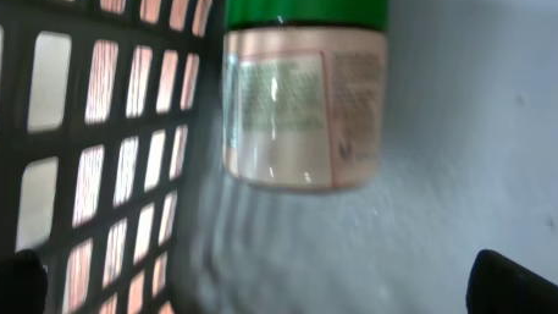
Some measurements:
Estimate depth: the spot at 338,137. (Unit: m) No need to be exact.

0.15 metres

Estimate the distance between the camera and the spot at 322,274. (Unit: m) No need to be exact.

0.23 metres

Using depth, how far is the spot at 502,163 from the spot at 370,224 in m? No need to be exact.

0.07 metres

